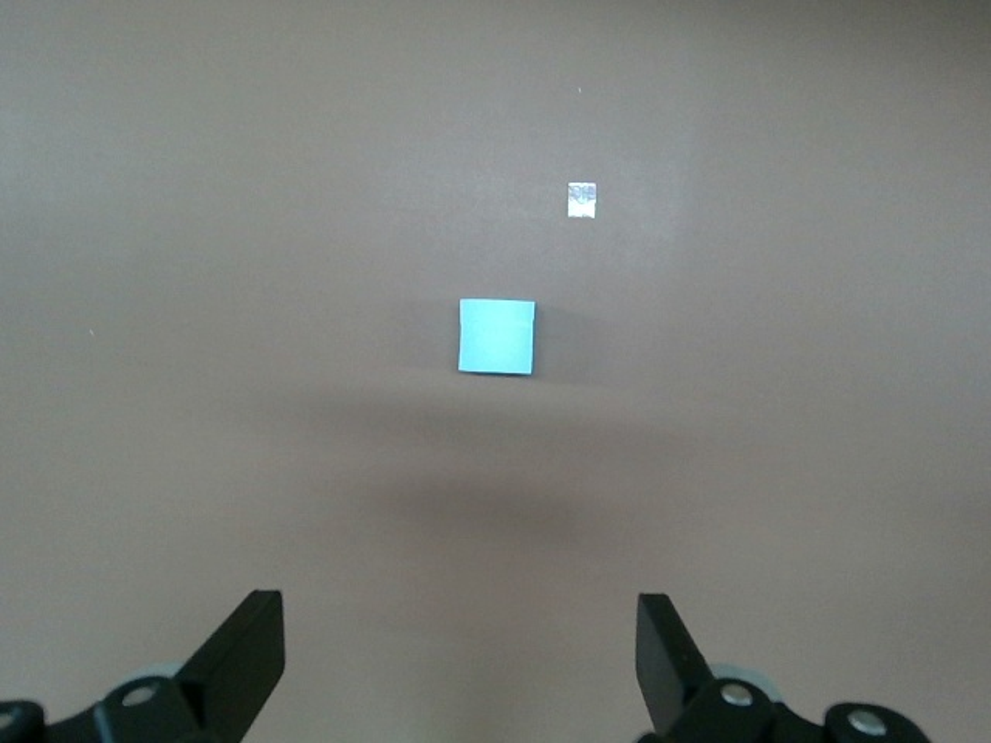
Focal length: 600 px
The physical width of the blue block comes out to 0.06 meters.
